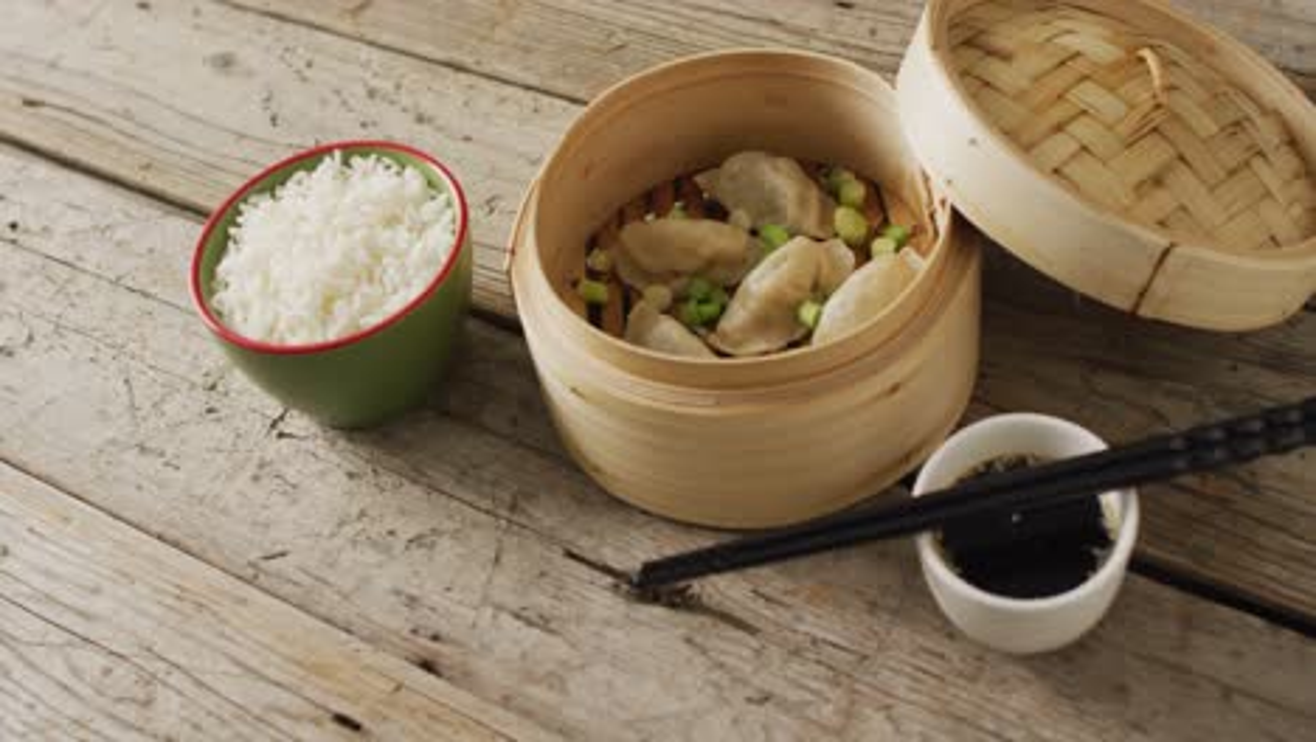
- I want to know how far the bowl of rice seen at column 338, row 279 is from the camera.
1. 31.2 inches 2. 56.9 inches
- 1
- Work out whether the white ceramic dish seen at column 1024, row 611 or the white rice seen at column 333, row 251 is the more distant one.
1. the white rice 2. the white ceramic dish
- 1
- depth of the gyoza dumpling seen at column 780, row 296
1. 12.0 inches 2. 19.4 inches 3. 31.4 inches
- 3
